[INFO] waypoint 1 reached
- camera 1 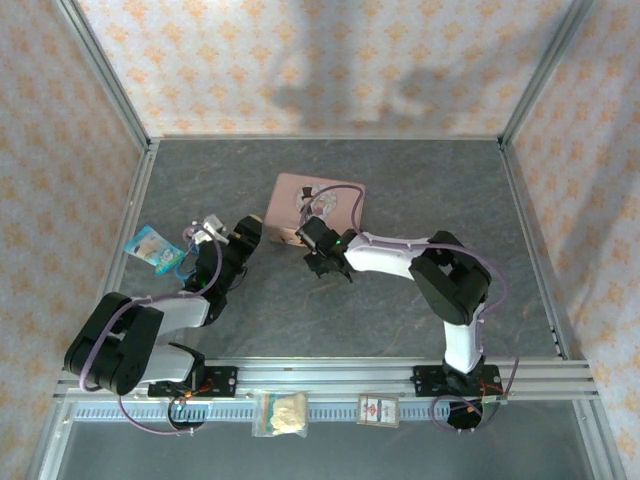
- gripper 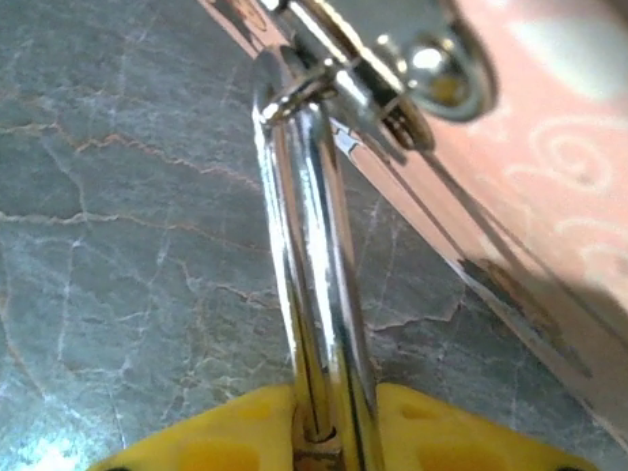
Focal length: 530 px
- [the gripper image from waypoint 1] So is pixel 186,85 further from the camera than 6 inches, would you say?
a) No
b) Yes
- a)
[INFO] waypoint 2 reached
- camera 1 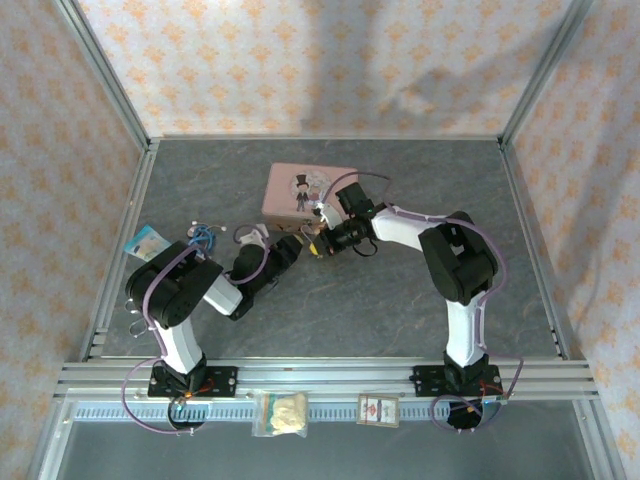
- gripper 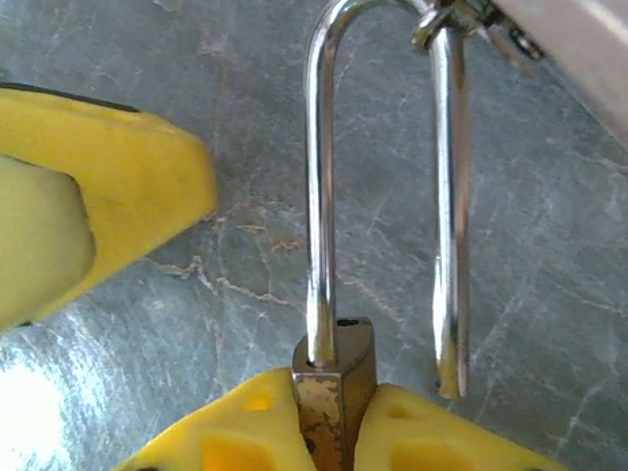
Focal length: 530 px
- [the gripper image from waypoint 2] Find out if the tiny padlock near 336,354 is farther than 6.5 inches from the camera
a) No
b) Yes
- a)
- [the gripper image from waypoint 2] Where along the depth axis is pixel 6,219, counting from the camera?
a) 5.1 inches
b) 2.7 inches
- b)
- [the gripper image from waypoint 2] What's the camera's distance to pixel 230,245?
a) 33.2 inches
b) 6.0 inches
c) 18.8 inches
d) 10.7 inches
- b)
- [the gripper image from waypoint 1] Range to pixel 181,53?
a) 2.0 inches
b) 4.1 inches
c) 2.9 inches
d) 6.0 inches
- b)
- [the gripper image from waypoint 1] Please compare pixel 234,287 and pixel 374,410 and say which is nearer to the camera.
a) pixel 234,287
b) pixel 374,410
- b)
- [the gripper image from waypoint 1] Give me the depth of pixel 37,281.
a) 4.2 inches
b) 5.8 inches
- a)
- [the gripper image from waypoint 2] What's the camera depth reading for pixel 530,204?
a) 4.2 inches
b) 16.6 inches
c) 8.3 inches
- a)
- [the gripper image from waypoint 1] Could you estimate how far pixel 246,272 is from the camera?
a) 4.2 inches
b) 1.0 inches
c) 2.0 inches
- a)
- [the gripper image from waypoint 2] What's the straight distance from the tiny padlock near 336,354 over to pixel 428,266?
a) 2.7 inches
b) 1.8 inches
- b)
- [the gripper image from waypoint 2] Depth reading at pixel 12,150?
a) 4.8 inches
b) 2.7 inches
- a)
